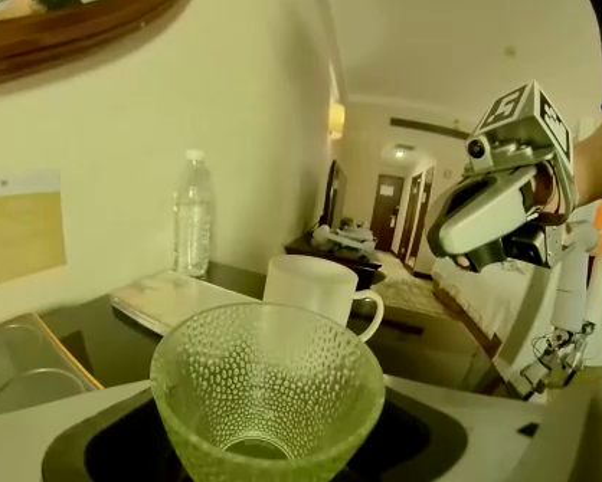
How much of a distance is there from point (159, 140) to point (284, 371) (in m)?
0.395

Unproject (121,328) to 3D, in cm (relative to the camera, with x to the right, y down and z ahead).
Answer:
(-19.6, 9.4, 17.8)

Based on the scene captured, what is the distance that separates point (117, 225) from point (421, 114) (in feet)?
14.571

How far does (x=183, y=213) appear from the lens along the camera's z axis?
335mm

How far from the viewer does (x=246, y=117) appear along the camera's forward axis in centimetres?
58.7

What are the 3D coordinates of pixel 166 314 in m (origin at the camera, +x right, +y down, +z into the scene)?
(-0.146, 0.078, 0.200)

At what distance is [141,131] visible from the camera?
27.3 cm

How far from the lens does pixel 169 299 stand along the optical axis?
0.230m

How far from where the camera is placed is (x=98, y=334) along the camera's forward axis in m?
0.156

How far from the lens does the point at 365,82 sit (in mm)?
3231

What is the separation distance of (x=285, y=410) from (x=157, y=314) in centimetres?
18.2

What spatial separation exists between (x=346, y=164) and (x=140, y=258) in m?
3.894

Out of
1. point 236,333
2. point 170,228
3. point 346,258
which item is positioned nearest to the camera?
point 236,333

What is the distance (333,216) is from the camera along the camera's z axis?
140.6 centimetres

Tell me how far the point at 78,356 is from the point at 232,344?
0.598 ft

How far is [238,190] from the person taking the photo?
1.990ft

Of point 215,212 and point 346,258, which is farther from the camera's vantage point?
point 346,258

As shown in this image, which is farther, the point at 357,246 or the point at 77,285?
the point at 357,246

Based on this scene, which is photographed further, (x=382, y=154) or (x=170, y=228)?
(x=382, y=154)

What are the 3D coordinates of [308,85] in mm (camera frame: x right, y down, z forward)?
(73, -917, 1185)

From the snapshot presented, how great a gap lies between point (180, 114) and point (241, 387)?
44.9cm

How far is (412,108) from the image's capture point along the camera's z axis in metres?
3.384

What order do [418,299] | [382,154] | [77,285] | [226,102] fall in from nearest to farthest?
1. [77,285]
2. [226,102]
3. [418,299]
4. [382,154]
